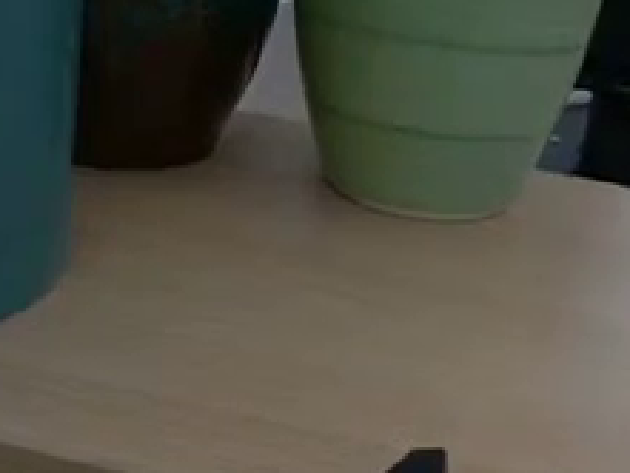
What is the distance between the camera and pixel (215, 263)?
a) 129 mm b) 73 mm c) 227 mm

c

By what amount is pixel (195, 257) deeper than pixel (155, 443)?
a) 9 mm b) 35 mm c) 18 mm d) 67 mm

d

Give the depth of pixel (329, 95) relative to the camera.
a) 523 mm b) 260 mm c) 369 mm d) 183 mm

b

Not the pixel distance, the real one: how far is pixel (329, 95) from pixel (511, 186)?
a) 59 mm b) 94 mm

a

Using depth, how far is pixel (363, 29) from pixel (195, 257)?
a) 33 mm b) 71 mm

b

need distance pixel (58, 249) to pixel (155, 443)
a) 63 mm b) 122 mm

a

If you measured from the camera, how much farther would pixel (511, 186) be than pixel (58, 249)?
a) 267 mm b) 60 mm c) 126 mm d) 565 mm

b

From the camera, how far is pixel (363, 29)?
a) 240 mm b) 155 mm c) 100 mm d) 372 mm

a

